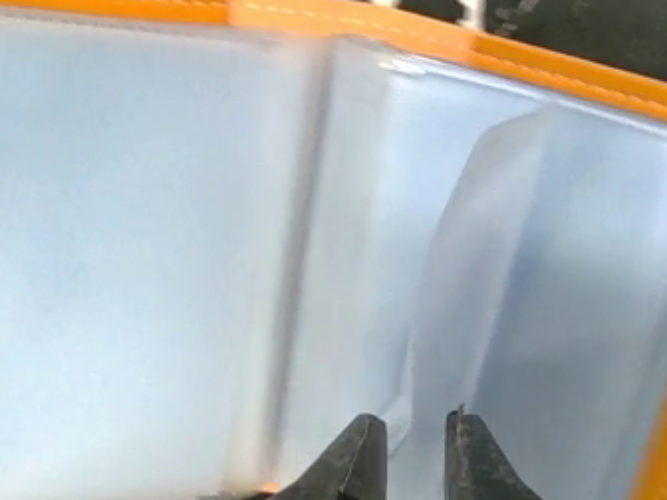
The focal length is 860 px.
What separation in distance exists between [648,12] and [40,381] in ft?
0.375

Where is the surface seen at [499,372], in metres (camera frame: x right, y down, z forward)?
(0.029, 0.021, 0.146)

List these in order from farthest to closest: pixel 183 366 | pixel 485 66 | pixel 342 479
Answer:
pixel 183 366 > pixel 485 66 > pixel 342 479

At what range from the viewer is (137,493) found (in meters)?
0.164

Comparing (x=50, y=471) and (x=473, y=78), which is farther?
(x=50, y=471)

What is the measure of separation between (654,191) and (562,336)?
2.8 centimetres

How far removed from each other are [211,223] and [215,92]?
21mm

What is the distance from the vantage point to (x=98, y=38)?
130 mm

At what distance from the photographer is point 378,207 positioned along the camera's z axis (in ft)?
0.477

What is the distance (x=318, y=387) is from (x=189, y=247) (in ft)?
0.118

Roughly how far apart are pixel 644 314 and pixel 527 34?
1.94 inches

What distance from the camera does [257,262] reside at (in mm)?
153

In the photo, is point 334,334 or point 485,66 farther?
point 334,334

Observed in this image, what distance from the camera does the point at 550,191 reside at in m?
0.134

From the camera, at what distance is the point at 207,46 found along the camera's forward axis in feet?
0.448

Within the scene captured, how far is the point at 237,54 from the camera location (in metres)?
0.139

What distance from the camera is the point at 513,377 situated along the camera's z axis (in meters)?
0.145

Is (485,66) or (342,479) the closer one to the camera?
(342,479)

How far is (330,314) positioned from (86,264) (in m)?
0.041

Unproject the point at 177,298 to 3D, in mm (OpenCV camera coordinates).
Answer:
(-26, 8, 150)

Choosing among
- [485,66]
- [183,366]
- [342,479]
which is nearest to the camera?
[342,479]

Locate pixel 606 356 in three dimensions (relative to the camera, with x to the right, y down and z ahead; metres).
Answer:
(0.045, 0.017, 0.137)

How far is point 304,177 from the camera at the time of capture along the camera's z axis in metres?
0.148
